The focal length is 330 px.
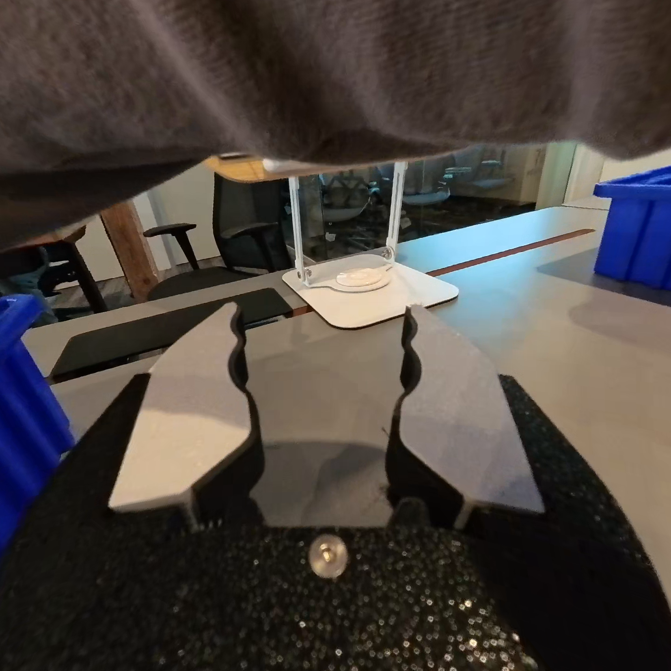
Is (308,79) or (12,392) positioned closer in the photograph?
(308,79)

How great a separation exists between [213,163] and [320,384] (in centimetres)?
23.1

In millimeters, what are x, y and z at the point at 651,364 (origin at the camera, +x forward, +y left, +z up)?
(254, -235, -21)

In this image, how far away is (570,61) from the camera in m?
0.048

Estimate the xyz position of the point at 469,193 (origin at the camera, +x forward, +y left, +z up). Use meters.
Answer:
(3.795, -1.533, 1.646)

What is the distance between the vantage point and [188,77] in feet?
0.185

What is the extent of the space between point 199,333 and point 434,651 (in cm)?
9.3

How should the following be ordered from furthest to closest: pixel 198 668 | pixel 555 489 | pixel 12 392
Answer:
pixel 12 392 > pixel 555 489 > pixel 198 668

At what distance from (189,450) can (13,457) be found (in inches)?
6.62

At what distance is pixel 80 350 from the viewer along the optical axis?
351 mm

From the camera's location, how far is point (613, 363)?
0.259m

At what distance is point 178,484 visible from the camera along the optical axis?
0.205 ft

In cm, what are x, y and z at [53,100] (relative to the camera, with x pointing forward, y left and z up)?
(6.1, 5.6, 4.6)

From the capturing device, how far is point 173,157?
0.264ft

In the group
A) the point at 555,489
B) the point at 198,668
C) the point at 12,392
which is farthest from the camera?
the point at 12,392

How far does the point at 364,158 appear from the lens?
0.084 m

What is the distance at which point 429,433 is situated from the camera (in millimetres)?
75

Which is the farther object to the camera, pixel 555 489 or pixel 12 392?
pixel 12 392

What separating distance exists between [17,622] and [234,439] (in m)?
0.039

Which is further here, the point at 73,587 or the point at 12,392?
the point at 12,392

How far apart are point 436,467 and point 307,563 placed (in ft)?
0.103

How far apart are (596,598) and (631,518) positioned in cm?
15.5

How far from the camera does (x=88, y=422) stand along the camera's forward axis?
249 mm
